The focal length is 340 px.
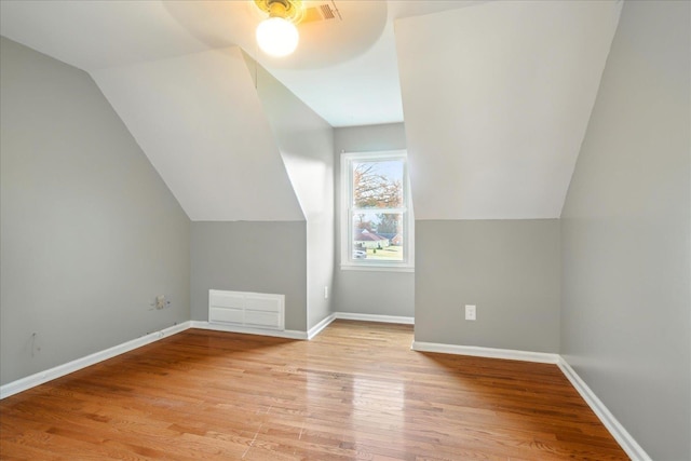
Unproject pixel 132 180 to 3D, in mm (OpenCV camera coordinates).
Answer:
(-1996, -465, 3152)

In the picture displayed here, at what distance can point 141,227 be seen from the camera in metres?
3.25

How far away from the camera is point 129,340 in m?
3.14

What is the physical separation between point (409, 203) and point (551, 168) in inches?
66.8

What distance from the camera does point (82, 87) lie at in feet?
8.86

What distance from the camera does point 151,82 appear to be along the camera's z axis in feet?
8.80

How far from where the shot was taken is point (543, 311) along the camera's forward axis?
2873mm

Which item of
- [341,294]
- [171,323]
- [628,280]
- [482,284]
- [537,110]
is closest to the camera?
[628,280]

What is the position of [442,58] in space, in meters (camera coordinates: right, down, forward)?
(0.61, -1.08, 2.12)

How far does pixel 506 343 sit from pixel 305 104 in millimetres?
2935

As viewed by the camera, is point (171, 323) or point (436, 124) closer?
point (436, 124)

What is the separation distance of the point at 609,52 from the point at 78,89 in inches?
145

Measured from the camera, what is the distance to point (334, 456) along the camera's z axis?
1.70m

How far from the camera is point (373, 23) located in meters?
1.97

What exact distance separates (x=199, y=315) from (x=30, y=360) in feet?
5.14

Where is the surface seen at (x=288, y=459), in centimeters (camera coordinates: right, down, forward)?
(-28, 114, 168)

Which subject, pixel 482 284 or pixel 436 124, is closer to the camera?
pixel 436 124

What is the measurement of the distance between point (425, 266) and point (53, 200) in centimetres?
304

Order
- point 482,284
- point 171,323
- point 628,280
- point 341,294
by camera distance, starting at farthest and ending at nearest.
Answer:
point 341,294
point 171,323
point 482,284
point 628,280

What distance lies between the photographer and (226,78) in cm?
253

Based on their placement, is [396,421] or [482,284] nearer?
[396,421]

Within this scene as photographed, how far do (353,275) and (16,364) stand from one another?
10.1ft

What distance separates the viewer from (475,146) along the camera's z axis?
2547 millimetres
